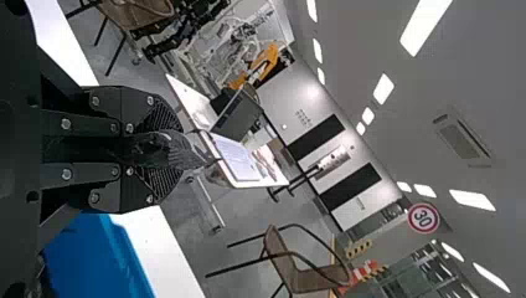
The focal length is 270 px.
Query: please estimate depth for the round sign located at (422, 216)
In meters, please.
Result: 4.178m.
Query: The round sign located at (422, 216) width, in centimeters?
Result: 47.3cm.
